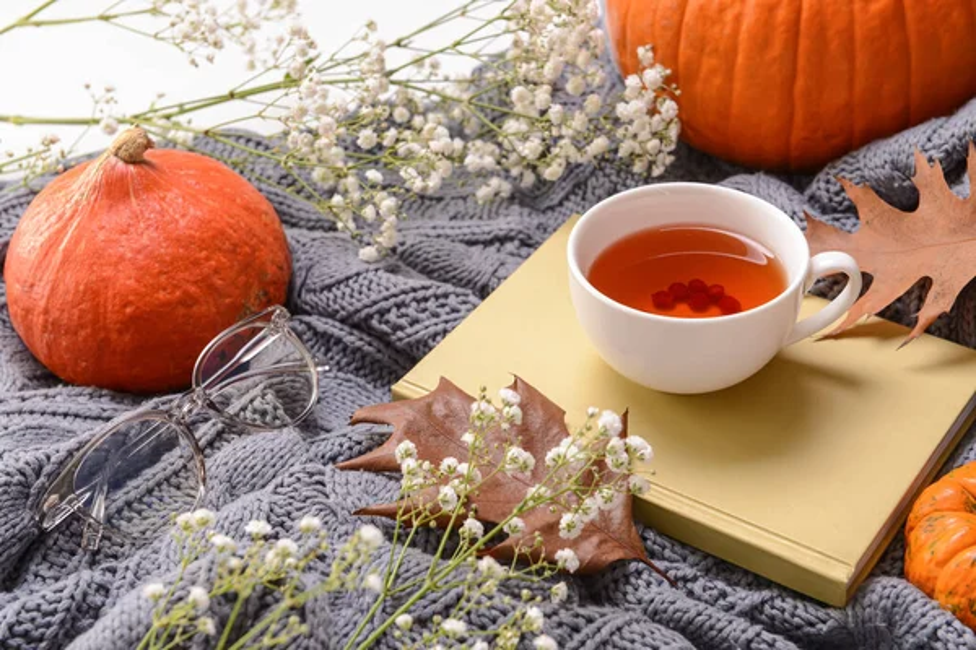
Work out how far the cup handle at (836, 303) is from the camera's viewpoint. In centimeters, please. 72.6 cm.
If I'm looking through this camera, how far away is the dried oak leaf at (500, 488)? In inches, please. 27.2 in.
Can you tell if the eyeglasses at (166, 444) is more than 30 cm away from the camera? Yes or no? Yes.
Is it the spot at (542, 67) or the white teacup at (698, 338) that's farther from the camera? The spot at (542, 67).
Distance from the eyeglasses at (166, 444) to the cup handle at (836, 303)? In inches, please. 11.1 in.
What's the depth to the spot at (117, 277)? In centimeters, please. 76.4 cm.
